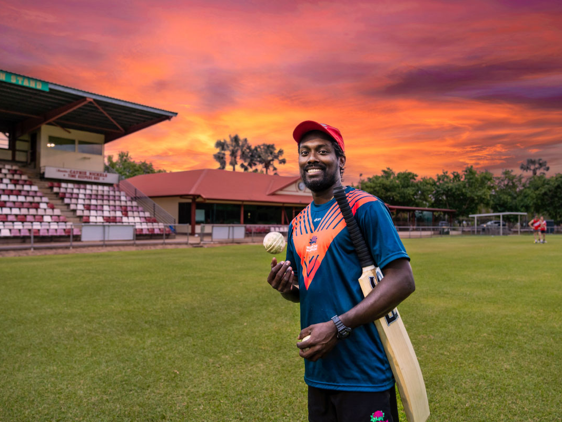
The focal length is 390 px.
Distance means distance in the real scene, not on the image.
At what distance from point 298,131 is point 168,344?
14.4ft

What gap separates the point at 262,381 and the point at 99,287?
6910 millimetres

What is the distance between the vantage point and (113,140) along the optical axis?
3311 centimetres

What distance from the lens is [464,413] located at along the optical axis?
144 inches

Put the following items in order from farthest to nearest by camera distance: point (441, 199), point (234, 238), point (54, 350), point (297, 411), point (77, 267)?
point (441, 199) > point (234, 238) > point (77, 267) > point (54, 350) > point (297, 411)

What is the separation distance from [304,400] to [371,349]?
232 cm

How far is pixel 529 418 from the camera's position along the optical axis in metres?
3.56

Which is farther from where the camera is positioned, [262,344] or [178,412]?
[262,344]

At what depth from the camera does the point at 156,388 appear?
4.21 metres

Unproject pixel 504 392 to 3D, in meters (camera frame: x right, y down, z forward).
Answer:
(2.35, 1.90, 4.05)

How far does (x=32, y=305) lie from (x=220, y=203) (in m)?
28.0

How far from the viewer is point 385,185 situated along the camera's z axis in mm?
57913

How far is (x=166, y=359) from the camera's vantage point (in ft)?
16.4

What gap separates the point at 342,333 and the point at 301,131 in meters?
1.14

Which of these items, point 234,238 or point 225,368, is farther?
point 234,238

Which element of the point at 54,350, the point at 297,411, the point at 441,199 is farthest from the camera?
the point at 441,199

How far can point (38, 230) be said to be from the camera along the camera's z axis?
21.4m

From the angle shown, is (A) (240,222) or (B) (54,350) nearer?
(B) (54,350)

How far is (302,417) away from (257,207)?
35380 millimetres

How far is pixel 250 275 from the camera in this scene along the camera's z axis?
39.1 ft

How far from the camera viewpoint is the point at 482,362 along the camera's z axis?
4.81 metres

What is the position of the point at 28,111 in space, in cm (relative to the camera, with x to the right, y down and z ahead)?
(-1765, -697, 2772)

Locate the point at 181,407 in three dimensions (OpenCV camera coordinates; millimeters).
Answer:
(-961, 1906, 3819)
